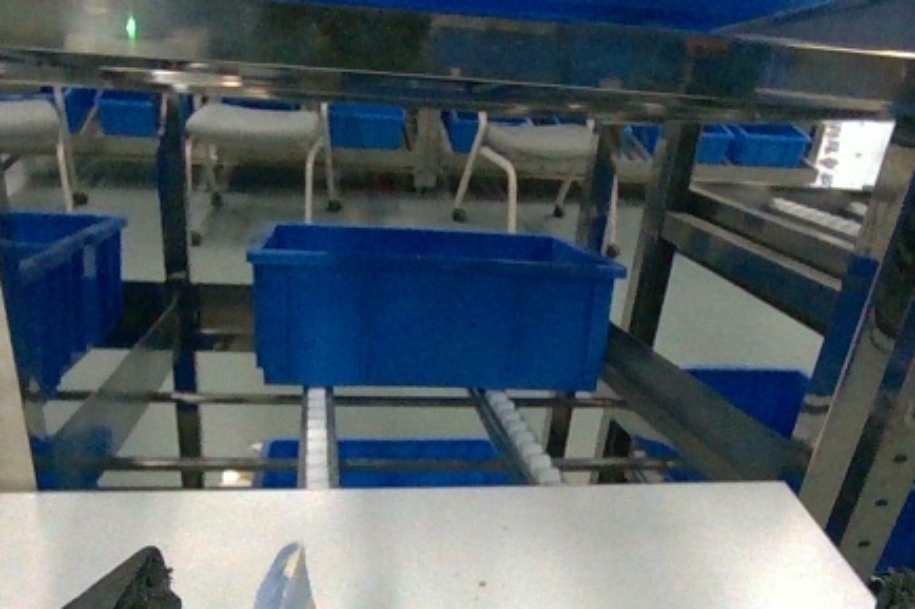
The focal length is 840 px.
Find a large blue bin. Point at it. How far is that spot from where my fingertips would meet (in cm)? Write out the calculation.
Where the fingertips would meet: at (528, 578), depth ≈ 10.1 cm
Large blue bin: at (361, 306), depth ≈ 103.6 cm
Ahead = object depth - fingertip depth = 103.6 - 10.1 = 93.5 cm
Right of the fingertips ≈ -12.2 cm
Down from the fingertips ≈ -12.3 cm
Total distance = sqrt(ahead^2 + right^2 + down^2) = sqrt(93.5^2 + (-12.2)^2 + (-12.3)^2) = 95.1 cm
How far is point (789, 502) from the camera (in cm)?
68.6
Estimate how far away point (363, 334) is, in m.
1.050
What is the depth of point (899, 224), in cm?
60.9
